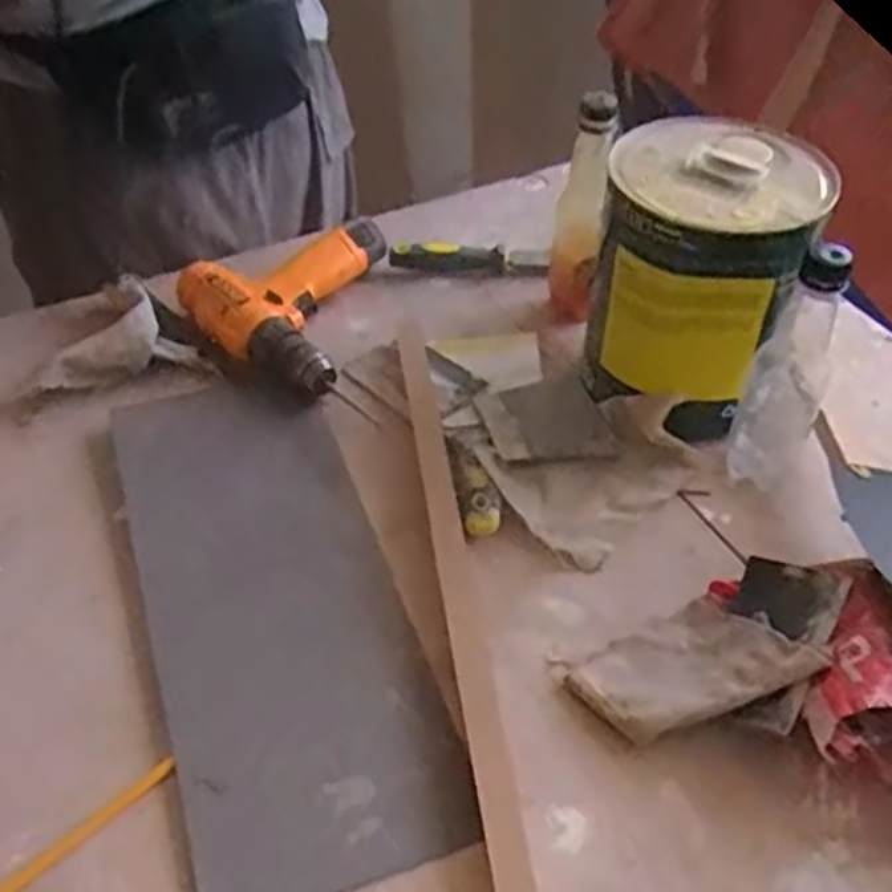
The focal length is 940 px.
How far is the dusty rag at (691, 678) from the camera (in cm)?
59.3
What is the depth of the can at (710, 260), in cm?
74.6
